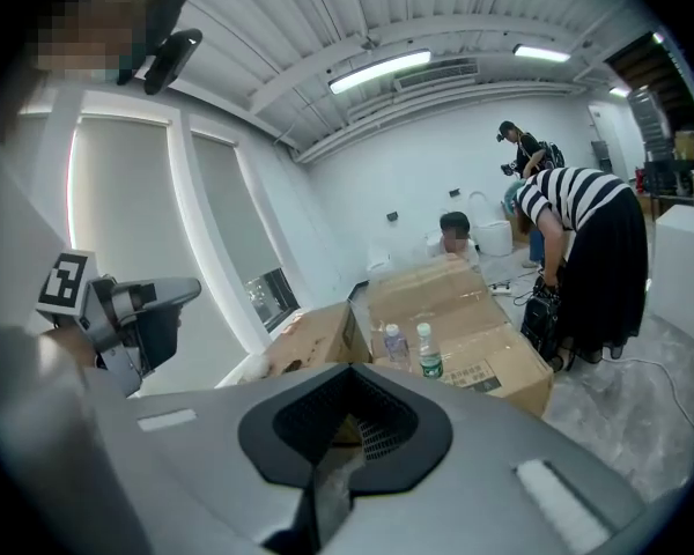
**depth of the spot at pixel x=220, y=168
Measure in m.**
1.313 m.

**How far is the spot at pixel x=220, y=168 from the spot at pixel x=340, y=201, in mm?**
1896 mm.

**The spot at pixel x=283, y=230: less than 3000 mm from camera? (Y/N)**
Y.

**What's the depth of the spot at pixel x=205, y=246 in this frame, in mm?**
982 mm.

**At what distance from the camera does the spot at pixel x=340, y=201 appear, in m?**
2.828 m.

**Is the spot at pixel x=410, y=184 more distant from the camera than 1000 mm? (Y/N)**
Y.

